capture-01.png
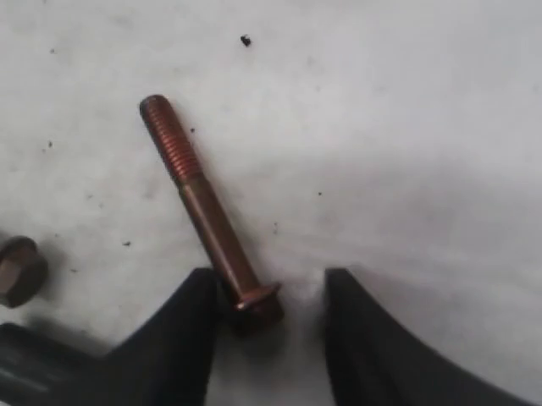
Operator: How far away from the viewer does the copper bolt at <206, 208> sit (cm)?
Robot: 11.4 cm.
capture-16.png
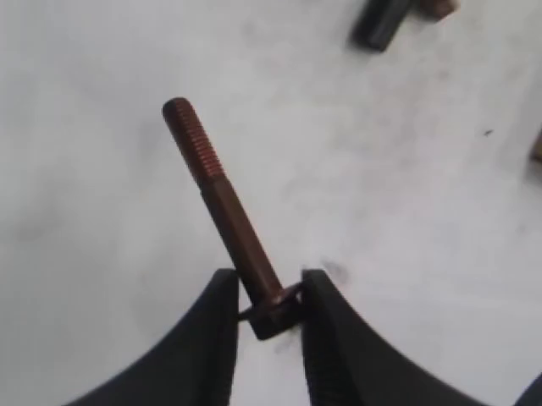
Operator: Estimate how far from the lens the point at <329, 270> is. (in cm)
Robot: 27.7 cm.
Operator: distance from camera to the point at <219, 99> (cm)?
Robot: 20.8 cm.
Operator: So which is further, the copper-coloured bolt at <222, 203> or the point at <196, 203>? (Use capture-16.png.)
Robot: The point at <196, 203>.
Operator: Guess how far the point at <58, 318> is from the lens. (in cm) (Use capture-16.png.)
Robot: 21.7 cm.
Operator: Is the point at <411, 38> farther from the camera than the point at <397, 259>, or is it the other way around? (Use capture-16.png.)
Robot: The point at <397, 259>.
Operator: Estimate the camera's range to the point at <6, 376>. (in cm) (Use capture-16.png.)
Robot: 21.9 cm.
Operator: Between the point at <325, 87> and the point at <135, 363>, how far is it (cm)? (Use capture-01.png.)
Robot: 9.6 cm.
